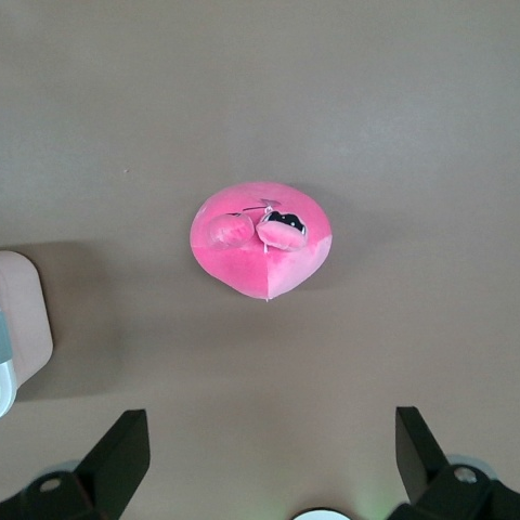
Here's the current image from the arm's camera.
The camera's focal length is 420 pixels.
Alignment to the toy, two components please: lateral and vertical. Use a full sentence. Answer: Before approaching the toy, the arm must first move 31 millimetres left and 53 millimetres up.
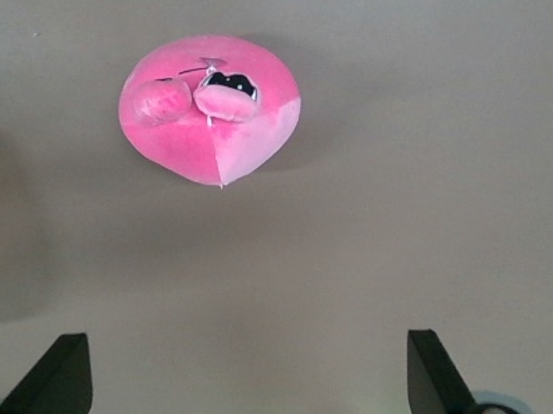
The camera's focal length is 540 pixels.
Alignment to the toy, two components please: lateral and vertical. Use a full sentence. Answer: Before approaching the toy, the arm must first move 52 millimetres left and 57 millimetres up.
